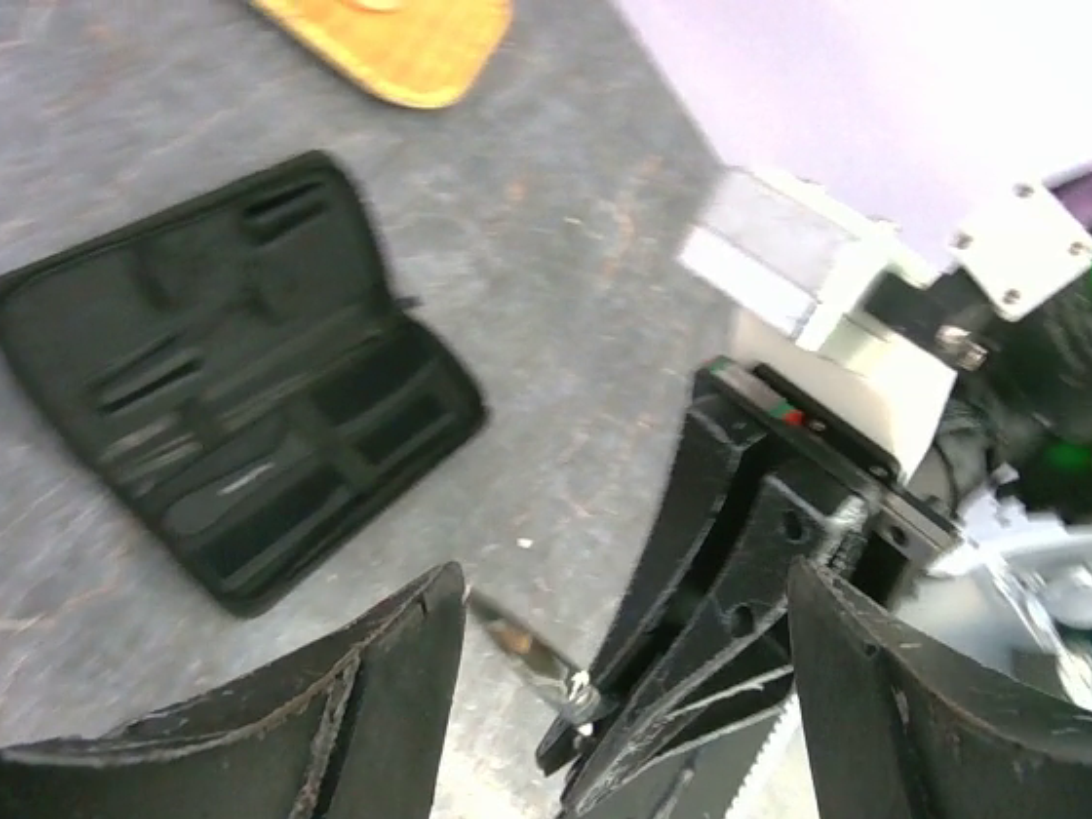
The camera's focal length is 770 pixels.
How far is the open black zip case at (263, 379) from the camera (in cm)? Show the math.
Physical span: about 20.3 cm
Endpoints: (135, 223), (374, 516)
Span in pixels = sqrt((374 - 135)^2 + (516 - 223)^2) = 378 px
Depth = focal length * physical span / span in pixels = 770 * 20.3 / 378 = 41.4 cm
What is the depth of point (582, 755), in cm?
22.0
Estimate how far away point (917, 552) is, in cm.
17.9
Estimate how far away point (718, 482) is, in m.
0.191
